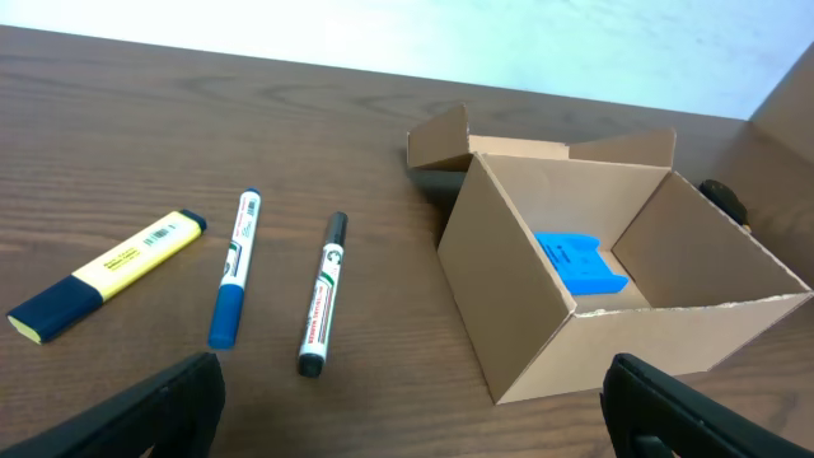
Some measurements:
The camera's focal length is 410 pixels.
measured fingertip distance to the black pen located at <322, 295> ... 18cm
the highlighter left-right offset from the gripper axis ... Left by 18cm
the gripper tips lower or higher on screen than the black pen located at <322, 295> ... Lower
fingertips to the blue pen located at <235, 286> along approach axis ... 15cm
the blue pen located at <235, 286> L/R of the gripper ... Left
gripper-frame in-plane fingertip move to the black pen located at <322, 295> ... Left by 6cm / down by 9cm
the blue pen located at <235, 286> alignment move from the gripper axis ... Left by 11cm / down by 8cm
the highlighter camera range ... 24cm
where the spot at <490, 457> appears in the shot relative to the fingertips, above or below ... Below
